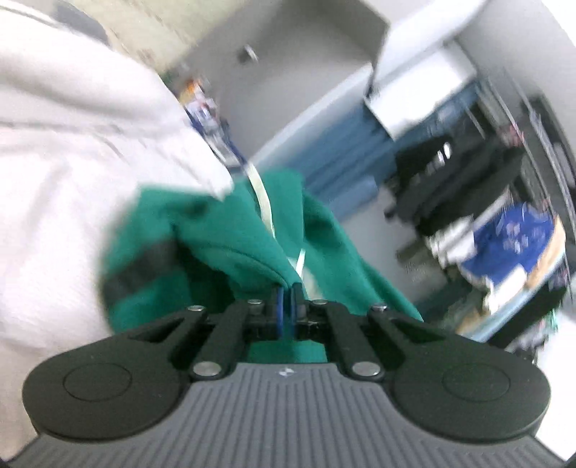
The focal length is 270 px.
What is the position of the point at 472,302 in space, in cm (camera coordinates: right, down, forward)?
(122.1, 51.9, 145.3)

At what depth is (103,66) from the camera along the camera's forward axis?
317mm

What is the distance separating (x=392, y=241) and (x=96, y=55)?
93.44 inches

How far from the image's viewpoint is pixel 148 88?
0.444 meters

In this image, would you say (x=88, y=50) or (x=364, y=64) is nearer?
(x=88, y=50)

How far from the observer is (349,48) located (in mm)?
1175

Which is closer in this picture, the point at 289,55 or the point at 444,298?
the point at 289,55

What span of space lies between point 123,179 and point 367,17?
3.618 feet

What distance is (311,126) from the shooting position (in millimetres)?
1538

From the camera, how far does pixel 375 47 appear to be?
3.372 ft

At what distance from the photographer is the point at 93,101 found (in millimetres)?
320

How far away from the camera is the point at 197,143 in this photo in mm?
583

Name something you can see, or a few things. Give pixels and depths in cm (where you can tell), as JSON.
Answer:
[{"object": "white bedding", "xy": [65, 223], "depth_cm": 21.8}, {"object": "green garment", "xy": [230, 230]}, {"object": "pale cream strip", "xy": [265, 202]}, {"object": "dark band", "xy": [144, 266]}]

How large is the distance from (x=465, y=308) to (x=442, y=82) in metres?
1.845

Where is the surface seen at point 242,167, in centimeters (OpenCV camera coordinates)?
(-21.7, -26.1, 121.1)

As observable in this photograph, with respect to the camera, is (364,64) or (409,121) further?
(409,121)

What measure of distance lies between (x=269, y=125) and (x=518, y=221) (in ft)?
5.665

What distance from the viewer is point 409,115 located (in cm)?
196.7
